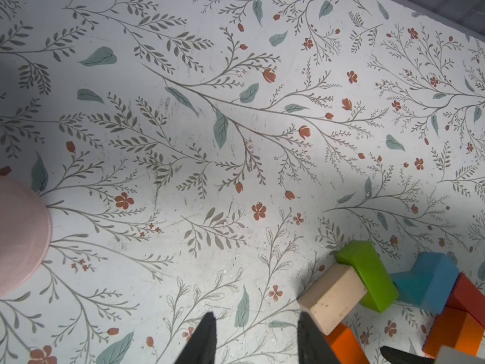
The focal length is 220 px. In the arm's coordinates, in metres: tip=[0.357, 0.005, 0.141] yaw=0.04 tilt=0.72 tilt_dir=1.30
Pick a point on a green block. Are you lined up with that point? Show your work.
Green block: pixel (357, 254)
Where the gripper would land if lowered vertically: (222, 281)
Gap right in the image ~ 0.130 m
Gap up in the image ~ 0.022 m
Image right, in the arm's axes = (cos(yaw), sin(yaw)) = (cos(0.04), sin(0.04)) = (0.999, 0.040)
Image up, in the arm's axes = (-sin(yaw), cos(yaw)) = (-0.040, 0.999)
Move = gap right * image right + gap up * image up = 0.130 * (0.999, 0.040) + 0.022 * (-0.040, 0.999) = (0.129, 0.027) m
New position = tip + move = (0.357, 0.005) + (0.129, 0.027) = (0.486, 0.032) m
Length of the move = sqrt(0.129**2 + 0.027**2) = 0.132 m
Lined up (within 0.02 m)? 0.132 >= 0.02, so no
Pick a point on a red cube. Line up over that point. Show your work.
Red cube: pixel (467, 299)
Where the gripper would land if lowered vertically: (222, 281)
Gap right in the image ~ 0.272 m
Gap up in the image ~ -0.026 m
Image right, in the arm's axes = (cos(yaw), sin(yaw)) = (cos(0.04), sin(0.04)) = (0.999, 0.040)
Image up, in the arm's axes = (-sin(yaw), cos(yaw)) = (-0.040, 0.999)
Move = gap right * image right + gap up * image up = 0.272 * (0.999, 0.040) + (-0.026) * (-0.040, 0.999) = (0.273, -0.015) m
New position = tip + move = (0.357, 0.005) + (0.273, -0.015) = (0.630, -0.010) m
Length of the move = sqrt(0.273**2 + (-0.015)**2) = 0.273 m
Lined up before moving (within 0.02 m)? 0.273 >= 0.02, so no
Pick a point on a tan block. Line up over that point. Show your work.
Tan block: pixel (337, 290)
Where the gripper would land if lowered vertically: (222, 281)
Gap right in the image ~ 0.106 m
Gap up in the image ~ -0.008 m
Image right, in the arm's axes = (cos(yaw), sin(yaw)) = (cos(0.04), sin(0.04)) = (0.999, 0.040)
Image up, in the arm's axes = (-sin(yaw), cos(yaw)) = (-0.040, 0.999)
Move = gap right * image right + gap up * image up = 0.106 * (0.999, 0.040) + (-0.008) * (-0.040, 0.999) = (0.106, -0.004) m
New position = tip + move = (0.357, 0.005) + (0.106, -0.004) = (0.463, 0.001) m
Length of the move = sqrt(0.106**2 + (-0.004)**2) = 0.106 m
Lined up before moving (within 0.02 m)? 0.106 >= 0.02, so no
